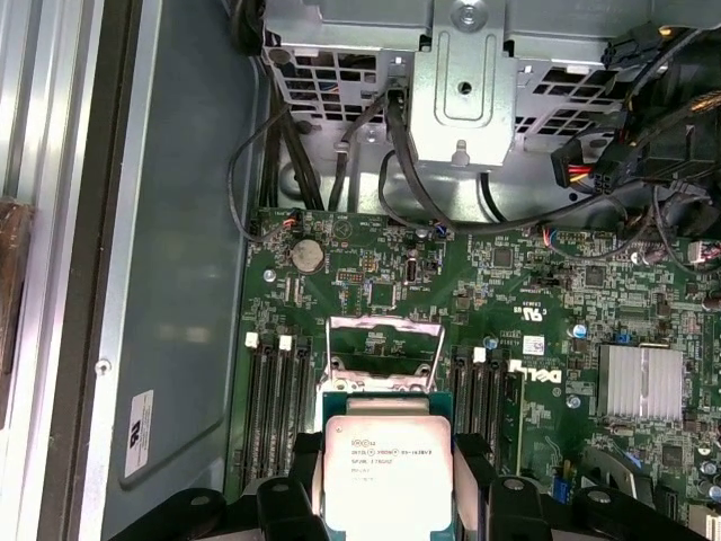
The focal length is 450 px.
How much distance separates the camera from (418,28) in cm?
21.0

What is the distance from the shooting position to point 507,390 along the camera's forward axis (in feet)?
0.88

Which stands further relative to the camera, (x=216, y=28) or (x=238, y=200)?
(x=238, y=200)

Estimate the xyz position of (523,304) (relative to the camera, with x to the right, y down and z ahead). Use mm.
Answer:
(102, 18, 279)

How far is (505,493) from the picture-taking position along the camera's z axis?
103 mm

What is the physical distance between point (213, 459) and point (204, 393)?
49 millimetres

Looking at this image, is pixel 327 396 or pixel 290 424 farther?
pixel 290 424

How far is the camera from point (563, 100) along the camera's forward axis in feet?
0.81

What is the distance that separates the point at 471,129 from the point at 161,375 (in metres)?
0.17

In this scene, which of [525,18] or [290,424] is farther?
[290,424]

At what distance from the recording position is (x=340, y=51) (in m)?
0.22

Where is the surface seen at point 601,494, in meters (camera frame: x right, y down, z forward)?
(0.055, 0.049, 0.100)

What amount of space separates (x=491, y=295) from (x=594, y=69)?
0.13 metres

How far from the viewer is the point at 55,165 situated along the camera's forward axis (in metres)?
0.32

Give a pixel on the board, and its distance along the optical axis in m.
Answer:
(372, 259), 0.284 m

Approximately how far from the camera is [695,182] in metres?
0.23

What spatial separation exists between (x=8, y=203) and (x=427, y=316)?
298 mm

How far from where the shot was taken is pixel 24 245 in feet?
1.01
